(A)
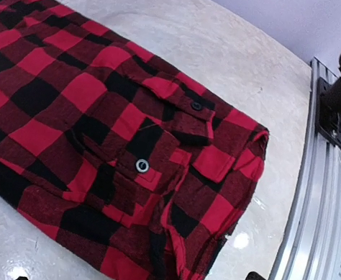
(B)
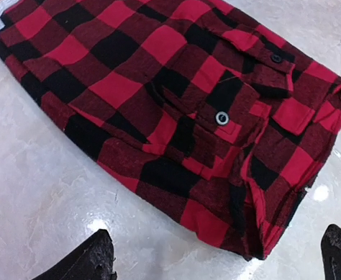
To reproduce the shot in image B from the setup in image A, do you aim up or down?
down
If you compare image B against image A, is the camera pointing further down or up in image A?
up
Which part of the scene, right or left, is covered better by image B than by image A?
left
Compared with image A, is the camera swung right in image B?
no
